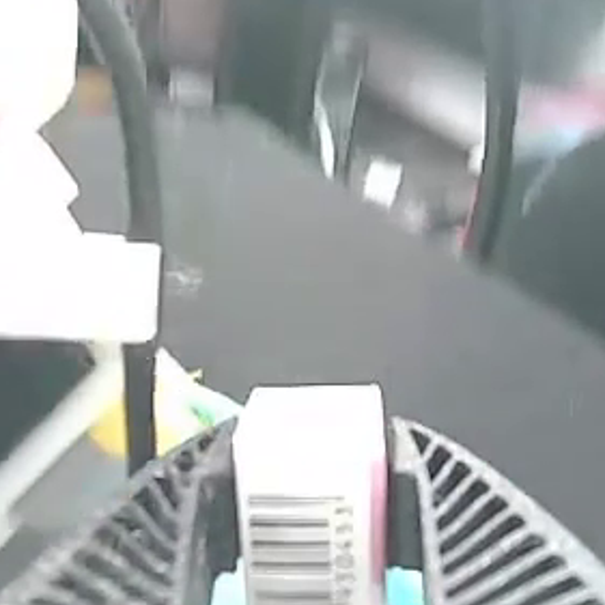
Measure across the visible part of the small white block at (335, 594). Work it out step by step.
True size ~ 1.7 cm
Edge pixels: (246, 594), (384, 594)
Size in the image = 384 - 246 = 138 px
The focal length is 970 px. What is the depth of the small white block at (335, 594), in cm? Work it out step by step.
Depth = focal length * true size / size in the image = 970 * 1.7 / 138 = 11.9 cm
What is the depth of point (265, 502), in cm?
11.6
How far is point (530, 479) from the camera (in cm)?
43.5
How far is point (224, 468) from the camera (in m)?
0.118
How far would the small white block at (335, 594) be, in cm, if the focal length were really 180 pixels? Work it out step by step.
Depth = focal length * true size / size in the image = 180 * 1.7 / 138 = 2.2 cm
